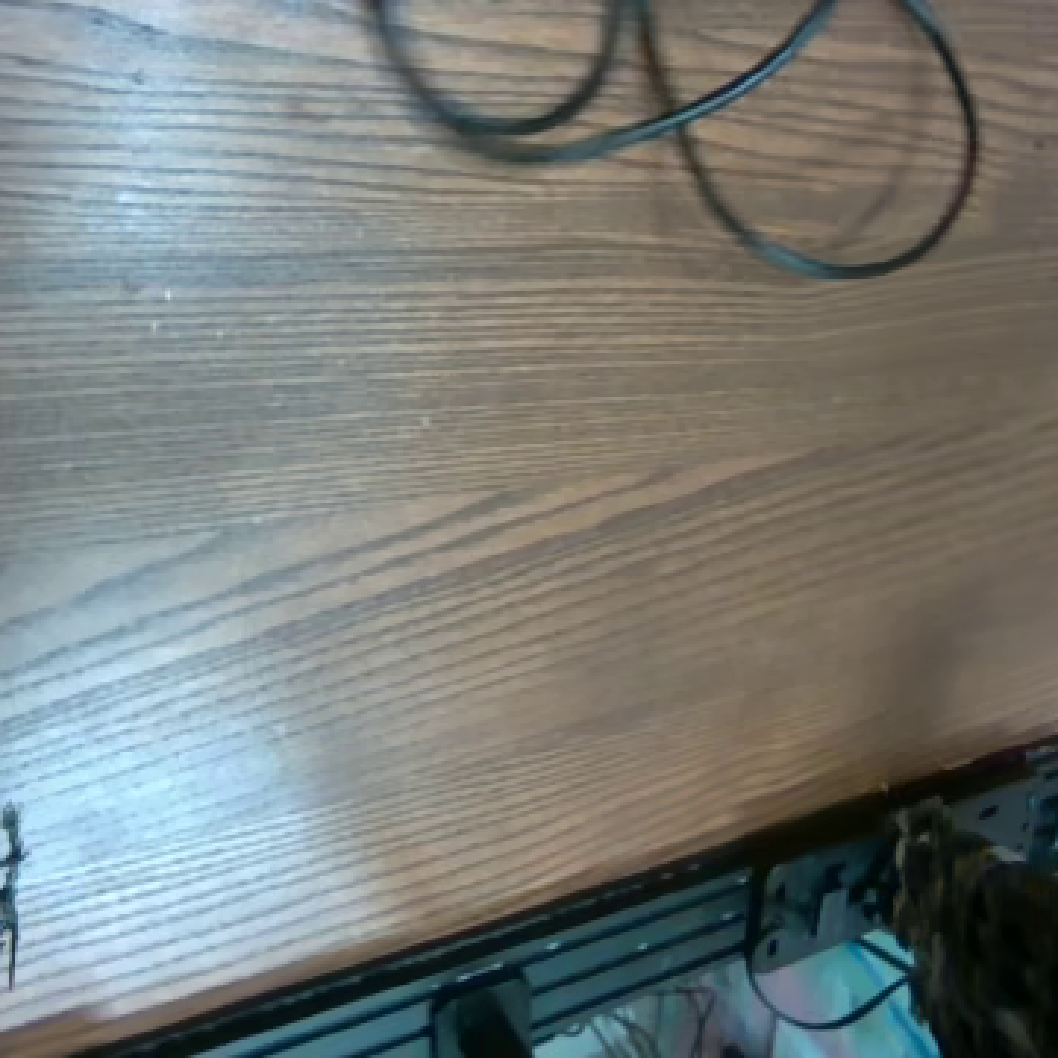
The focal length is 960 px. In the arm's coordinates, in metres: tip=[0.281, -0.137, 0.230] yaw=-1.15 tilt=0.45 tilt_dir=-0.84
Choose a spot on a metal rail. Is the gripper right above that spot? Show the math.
Metal rail: at (700, 918)
Where the gripper would land: (145, 411)
Gap right in the image: about 0.236 m
Gap up in the image: about -0.268 m
Image right, in the arm's axes = (cos(yaw), sin(yaw)) = (cos(-1.15), sin(-1.15)) = (0.408, -0.913)
Image up, in the arm's axes = (-sin(yaw), cos(yaw)) = (0.913, 0.408)
Move = gap right * image right + gap up * image up = 0.236 * (0.408, -0.913) + (-0.268) * (0.913, 0.408) = (-0.148, -0.325) m
Goal = tip + move = (0.281, -0.137) + (-0.148, -0.325) = (0.133, -0.462) m
Length of the move = sqrt((-0.148)^2 + (-0.325)^2) = 0.357 m
Lined up (within 0.02 m)? 0.357 >= 0.02, so no
